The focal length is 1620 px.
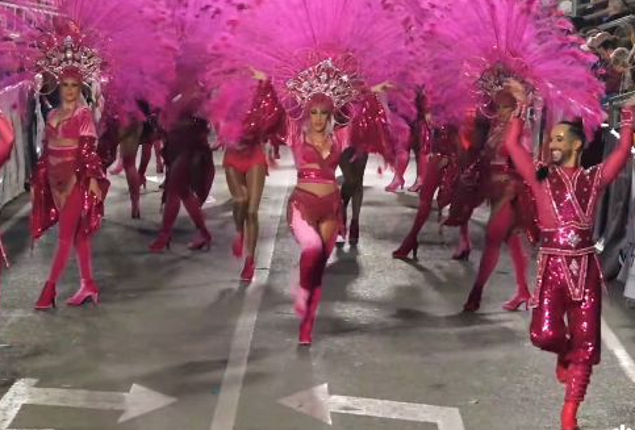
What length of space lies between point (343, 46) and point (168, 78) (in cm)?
267

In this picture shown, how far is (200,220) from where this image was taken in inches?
604

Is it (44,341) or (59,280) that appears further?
(59,280)

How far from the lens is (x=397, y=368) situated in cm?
1052

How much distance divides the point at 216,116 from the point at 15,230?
15.6 feet

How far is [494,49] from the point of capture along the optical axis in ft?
37.1

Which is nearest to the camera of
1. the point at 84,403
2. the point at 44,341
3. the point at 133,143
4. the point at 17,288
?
the point at 84,403

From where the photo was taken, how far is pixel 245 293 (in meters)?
13.2

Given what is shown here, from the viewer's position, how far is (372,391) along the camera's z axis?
9873mm

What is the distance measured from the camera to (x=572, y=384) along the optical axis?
8891 mm

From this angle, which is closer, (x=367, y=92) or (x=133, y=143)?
(x=367, y=92)

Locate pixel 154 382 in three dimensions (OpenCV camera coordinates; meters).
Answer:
(-1.01, 1.03, 10.02)

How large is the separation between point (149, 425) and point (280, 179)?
12.3 metres

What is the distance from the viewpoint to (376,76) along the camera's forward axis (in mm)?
11376

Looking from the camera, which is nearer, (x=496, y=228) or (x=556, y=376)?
(x=556, y=376)

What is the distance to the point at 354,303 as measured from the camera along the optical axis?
1280 cm

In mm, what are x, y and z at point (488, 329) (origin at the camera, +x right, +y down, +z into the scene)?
(1250, 837, 11873)

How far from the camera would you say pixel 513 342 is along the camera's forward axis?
11399 millimetres

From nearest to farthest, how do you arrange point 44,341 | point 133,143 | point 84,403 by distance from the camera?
point 84,403 → point 44,341 → point 133,143

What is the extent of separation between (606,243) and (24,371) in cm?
615

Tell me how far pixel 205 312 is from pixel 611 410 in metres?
3.91

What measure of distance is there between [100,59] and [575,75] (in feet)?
12.1

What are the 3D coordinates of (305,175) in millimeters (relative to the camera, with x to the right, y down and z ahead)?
(-81, -270, 11086)
